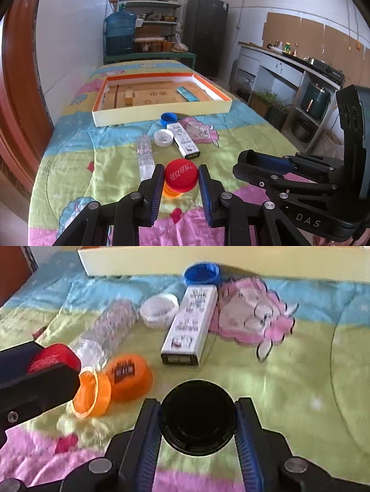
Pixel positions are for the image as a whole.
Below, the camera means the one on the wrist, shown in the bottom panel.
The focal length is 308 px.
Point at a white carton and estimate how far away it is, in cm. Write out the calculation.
Location: (189, 326)
Opposite edges: (174, 319), (209, 330)
Apparent size = sqrt((209 - 174)^2 + (330 - 319)^2) = 37 px
Actual size: about 2.7 cm
Depth = focal length * actual size / apparent size = 308 * 2.7 / 37 = 22.5 cm
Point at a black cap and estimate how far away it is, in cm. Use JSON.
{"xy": [198, 418], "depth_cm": 11.5}
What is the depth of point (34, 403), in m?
0.111
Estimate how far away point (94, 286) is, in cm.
29.3
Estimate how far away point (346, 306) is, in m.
0.218
